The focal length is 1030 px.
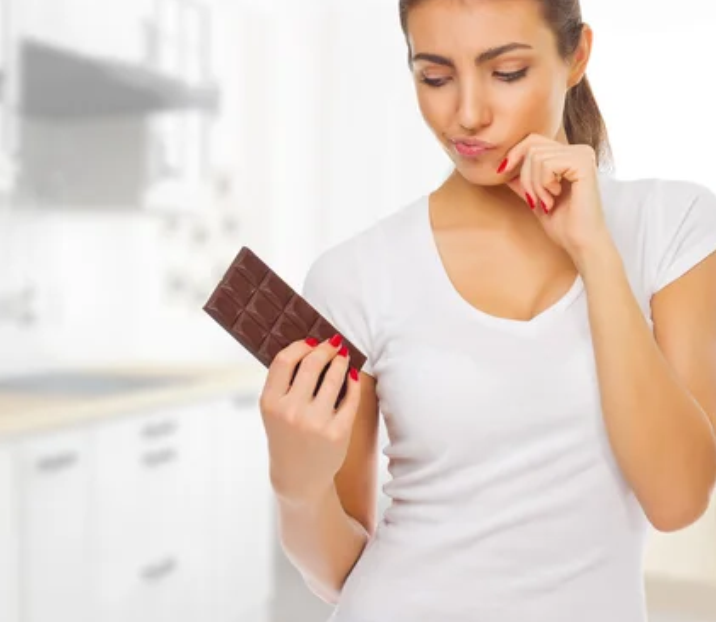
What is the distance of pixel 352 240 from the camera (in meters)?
0.79

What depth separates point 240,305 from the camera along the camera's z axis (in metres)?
0.74

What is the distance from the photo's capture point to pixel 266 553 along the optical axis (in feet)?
10.8

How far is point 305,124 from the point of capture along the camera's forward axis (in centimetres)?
469

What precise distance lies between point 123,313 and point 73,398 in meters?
1.23

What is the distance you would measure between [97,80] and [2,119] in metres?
0.43

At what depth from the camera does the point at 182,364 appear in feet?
11.3

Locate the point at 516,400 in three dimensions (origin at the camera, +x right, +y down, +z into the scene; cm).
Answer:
(11, 6, 72)

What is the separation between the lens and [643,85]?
4.03 meters

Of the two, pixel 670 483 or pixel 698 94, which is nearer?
pixel 670 483

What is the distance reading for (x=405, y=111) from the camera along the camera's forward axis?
179 inches

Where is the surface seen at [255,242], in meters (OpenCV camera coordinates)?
(-0.44, -0.30, 4.45)

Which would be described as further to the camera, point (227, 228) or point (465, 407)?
point (227, 228)

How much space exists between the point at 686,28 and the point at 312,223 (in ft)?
5.93

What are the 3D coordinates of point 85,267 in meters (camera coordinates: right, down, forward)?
(-0.92, -0.15, 3.45)

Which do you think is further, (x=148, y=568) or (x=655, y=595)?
(x=148, y=568)

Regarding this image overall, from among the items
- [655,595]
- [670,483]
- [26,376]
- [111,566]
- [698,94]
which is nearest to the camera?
[670,483]

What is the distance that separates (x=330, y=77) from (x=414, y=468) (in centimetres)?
413

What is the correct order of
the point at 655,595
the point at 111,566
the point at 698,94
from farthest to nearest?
the point at 698,94, the point at 111,566, the point at 655,595

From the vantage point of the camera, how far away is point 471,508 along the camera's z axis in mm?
729

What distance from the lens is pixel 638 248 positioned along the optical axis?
29.6 inches

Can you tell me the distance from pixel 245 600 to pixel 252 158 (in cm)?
205

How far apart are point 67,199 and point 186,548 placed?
1202 mm
